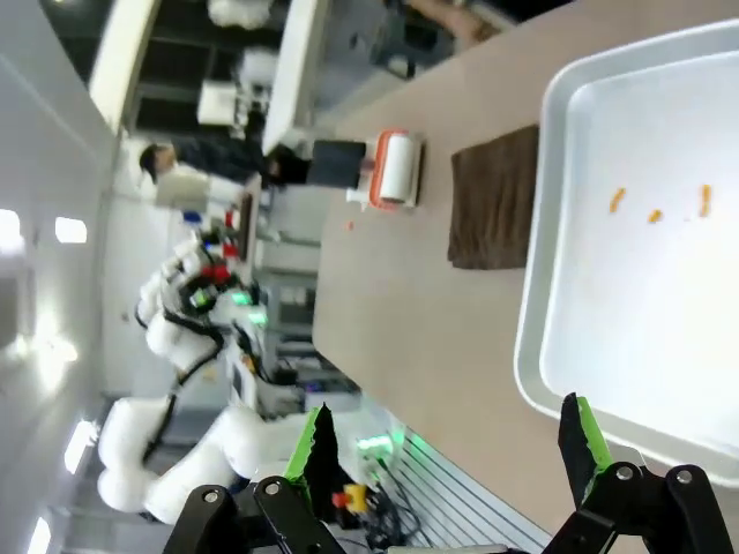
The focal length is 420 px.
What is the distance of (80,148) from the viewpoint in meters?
3.452

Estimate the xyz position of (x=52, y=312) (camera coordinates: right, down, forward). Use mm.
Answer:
(-2770, 198, 3043)

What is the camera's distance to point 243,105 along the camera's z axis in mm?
4858

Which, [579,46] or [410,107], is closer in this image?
[579,46]

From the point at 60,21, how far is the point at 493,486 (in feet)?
20.647

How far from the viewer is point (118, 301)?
5366mm

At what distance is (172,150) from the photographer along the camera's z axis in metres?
2.335

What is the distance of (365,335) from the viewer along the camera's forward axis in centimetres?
81.5

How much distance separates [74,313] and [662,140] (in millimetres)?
4758

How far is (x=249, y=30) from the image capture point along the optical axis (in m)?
5.018

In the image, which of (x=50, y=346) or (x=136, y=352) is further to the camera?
(x=136, y=352)

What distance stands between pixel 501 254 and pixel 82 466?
473.4cm

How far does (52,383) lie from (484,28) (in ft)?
13.054

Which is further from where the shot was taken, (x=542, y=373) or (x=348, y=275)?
(x=348, y=275)

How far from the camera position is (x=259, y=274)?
2.636 m

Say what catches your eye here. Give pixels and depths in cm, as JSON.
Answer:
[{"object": "tray", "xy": [622, 312], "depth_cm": 32.6}, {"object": "table", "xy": [392, 299], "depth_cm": 72.5}]

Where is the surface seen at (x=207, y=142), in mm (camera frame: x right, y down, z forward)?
(-922, -871, 2274)

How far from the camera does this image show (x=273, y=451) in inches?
33.07
